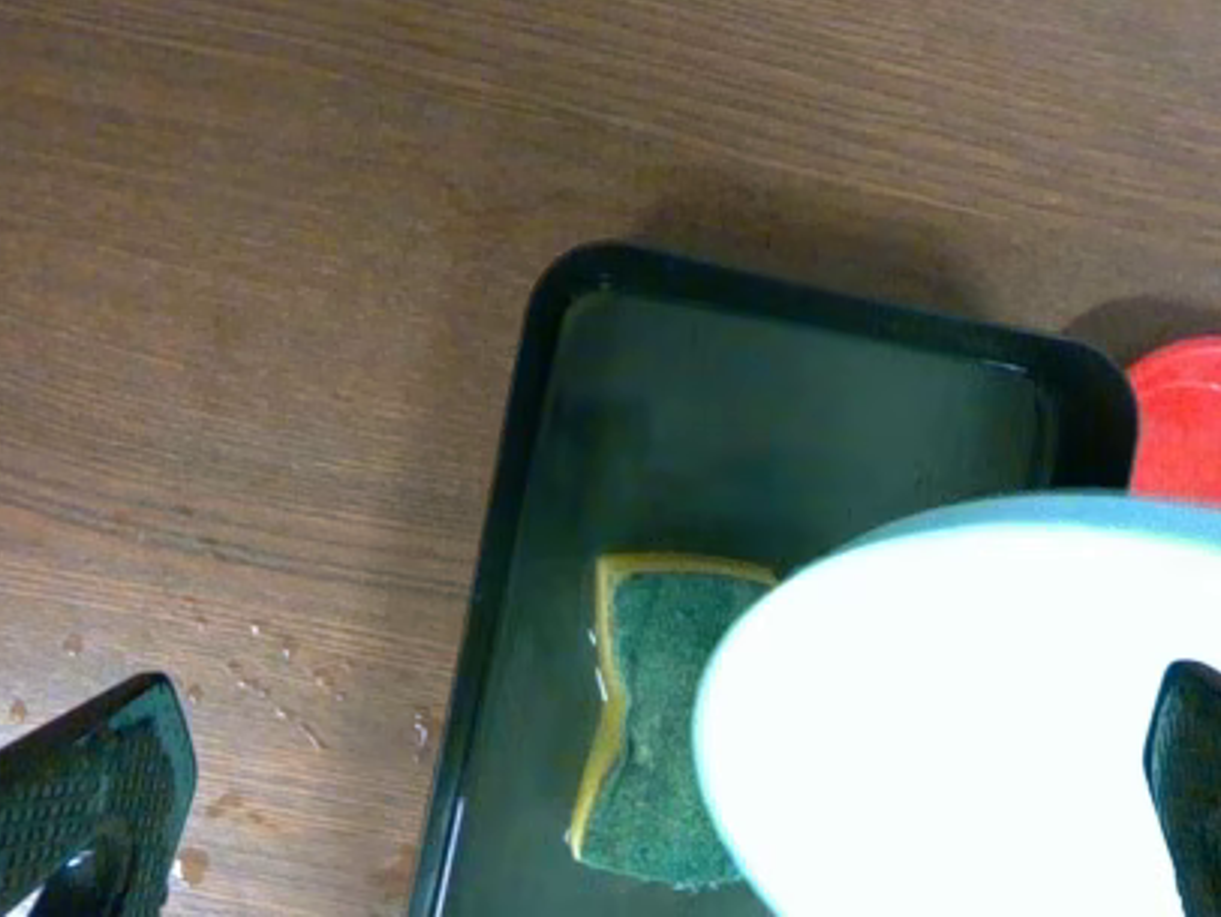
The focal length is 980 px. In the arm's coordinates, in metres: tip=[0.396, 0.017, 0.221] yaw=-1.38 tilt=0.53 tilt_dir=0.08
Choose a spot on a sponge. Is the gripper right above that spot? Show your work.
Sponge: pixel (669, 599)
Going straight down, the gripper lands at: (629, 531)
Offset right in the picture ≈ 0.012 m
Offset up in the picture ≈ -0.019 m
Picture right, in the arm's axes = (cos(yaw), sin(yaw)) = (cos(-1.38), sin(-1.38)) = (0.190, -0.982)
Picture up, in the arm's axes = (-sin(yaw), cos(yaw)) = (0.982, 0.190)
Move = offset right · picture right + offset up · picture up = 0.012 · (0.190, -0.982) + (-0.019) · (0.982, 0.190) = (-0.016, -0.015) m
Target = tip + move = (0.396, 0.017) + (-0.016, -0.015) = (0.380, 0.002) m
Distance to move = √((-0.016)² + (-0.015)²) = 0.022 m
Lined up (within 0.02 m)? 0.022 ≥ 0.02, so no
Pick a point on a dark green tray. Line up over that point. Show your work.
Dark green tray: pixel (750, 416)
Going straight down, the gripper lands at: (629, 531)
Offset right in the picture ≈ 0.040 m
Offset up in the picture ≈ 0.039 m
Picture right, in the arm's axes = (cos(yaw), sin(yaw)) = (cos(-1.38), sin(-1.38)) = (0.190, -0.982)
Picture up, in the arm's axes = (-sin(yaw), cos(yaw)) = (0.982, 0.190)
Move = offset right · picture right + offset up · picture up = 0.040 · (0.190, -0.982) + 0.039 · (0.982, 0.190) = (0.046, -0.032) m
Target = tip + move = (0.396, 0.017) + (0.046, -0.032) = (0.442, -0.015) m
Distance to move = √(0.046² + (-0.032)²) = 0.056 m
Lined up already (within 0.02 m)? 0.056 ≥ 0.02, so no
